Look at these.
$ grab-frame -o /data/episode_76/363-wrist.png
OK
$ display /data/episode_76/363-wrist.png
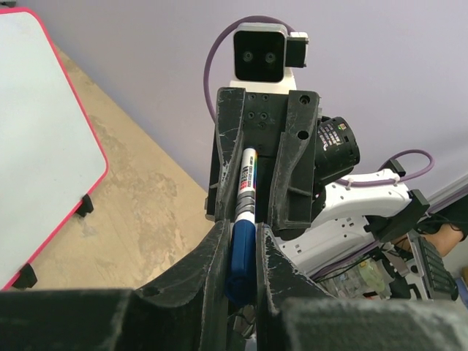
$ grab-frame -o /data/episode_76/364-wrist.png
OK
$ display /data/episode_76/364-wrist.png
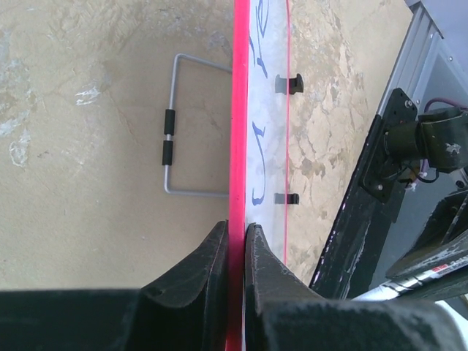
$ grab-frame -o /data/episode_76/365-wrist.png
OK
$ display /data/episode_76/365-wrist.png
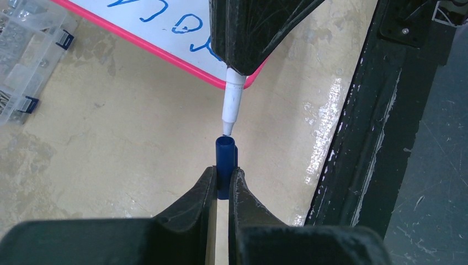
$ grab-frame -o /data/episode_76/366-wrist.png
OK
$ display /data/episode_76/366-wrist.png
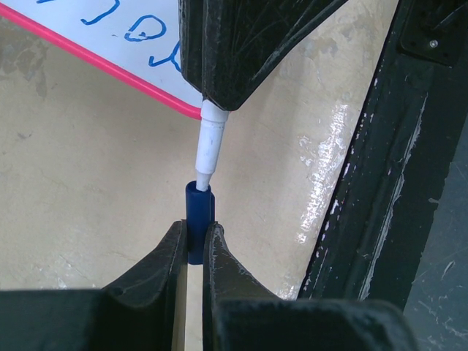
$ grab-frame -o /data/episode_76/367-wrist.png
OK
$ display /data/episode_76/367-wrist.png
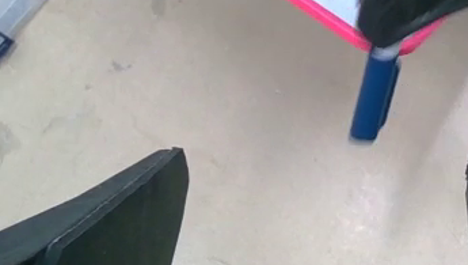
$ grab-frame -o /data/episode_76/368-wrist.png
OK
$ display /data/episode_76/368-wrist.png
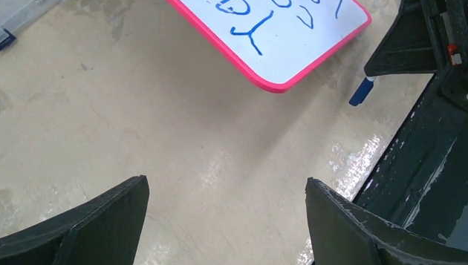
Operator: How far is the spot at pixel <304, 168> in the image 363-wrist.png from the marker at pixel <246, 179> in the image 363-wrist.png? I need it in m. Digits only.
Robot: 0.067
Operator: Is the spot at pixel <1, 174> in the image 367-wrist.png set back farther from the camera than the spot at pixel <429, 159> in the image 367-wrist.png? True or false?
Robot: True
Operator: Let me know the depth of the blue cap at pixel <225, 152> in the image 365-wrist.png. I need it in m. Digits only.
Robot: 0.131
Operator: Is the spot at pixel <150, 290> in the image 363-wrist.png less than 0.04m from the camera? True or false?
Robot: False
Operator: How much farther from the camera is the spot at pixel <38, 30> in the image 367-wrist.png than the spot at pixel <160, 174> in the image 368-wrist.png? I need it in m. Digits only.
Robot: 0.151
